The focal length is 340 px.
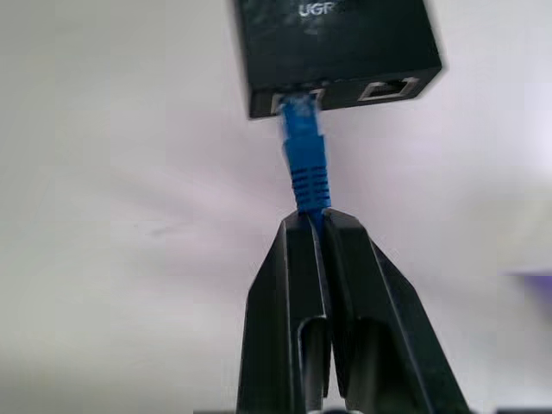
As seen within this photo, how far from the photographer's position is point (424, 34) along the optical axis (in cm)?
9.1

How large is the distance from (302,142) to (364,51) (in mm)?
30

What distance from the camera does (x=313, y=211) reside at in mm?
88

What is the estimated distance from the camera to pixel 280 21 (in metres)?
0.091

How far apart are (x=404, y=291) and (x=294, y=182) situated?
0.129 ft

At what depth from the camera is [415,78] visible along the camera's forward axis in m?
0.094

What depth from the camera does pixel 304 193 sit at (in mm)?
89

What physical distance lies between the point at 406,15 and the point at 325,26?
0.86 inches

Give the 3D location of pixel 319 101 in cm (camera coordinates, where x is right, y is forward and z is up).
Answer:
(1.4, 9.8, 3.0)

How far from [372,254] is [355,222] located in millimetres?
11

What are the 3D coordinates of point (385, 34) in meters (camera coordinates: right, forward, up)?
(0.030, 0.090, 0.046)

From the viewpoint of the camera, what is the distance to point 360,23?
3.55 inches

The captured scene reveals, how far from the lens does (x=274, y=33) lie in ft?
0.297

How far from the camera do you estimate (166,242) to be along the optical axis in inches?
5.67

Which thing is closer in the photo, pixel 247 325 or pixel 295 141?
pixel 247 325

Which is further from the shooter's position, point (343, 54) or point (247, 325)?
point (343, 54)

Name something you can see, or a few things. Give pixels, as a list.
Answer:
- blue Ethernet cable [303, 154]
